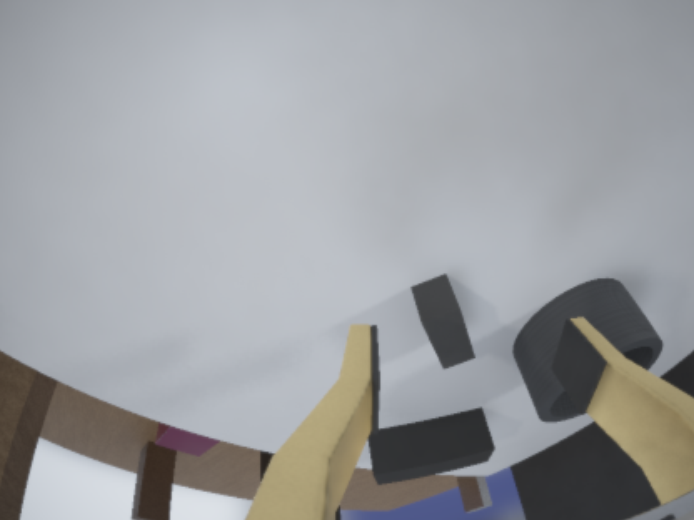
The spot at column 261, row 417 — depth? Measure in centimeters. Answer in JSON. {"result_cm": 24.6}
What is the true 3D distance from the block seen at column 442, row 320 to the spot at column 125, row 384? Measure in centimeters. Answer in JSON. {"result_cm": 21.2}
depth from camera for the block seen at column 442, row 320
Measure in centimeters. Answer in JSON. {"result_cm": 15.2}
